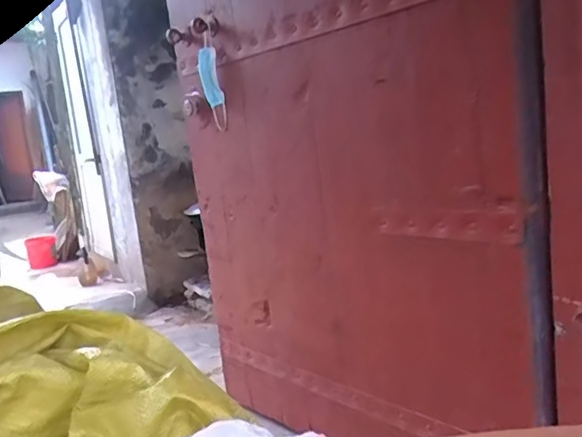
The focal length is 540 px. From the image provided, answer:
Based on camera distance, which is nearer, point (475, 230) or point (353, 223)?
point (475, 230)

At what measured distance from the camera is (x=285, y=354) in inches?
59.85

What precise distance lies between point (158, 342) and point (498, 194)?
0.627 metres

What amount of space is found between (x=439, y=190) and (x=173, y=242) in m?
1.948

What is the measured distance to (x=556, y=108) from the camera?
772 mm

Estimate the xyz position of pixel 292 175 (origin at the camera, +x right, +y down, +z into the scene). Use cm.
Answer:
(0.5, -10.2, 128.4)

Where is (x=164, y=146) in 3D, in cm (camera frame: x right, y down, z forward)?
(-62.4, -35.6, 264.4)

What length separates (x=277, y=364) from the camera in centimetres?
157.5

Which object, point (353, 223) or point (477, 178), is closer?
point (477, 178)

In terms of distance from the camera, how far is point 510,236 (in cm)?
93.9

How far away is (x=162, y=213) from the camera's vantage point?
2739 millimetres

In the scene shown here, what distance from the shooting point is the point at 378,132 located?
110.4 cm

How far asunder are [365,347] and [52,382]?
84.8cm

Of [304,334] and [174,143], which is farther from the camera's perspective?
[174,143]

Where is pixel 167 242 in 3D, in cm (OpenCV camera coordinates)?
(-64.1, 12.7, 278.7)

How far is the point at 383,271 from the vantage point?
111.2 cm

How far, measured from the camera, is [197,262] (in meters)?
2.759

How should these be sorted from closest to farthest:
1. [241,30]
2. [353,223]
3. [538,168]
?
[538,168]
[353,223]
[241,30]

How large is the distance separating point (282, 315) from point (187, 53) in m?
0.775

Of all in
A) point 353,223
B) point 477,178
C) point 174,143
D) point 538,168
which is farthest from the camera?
point 174,143

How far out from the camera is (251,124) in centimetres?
137.3

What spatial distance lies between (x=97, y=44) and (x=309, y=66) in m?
1.815

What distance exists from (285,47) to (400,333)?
680mm
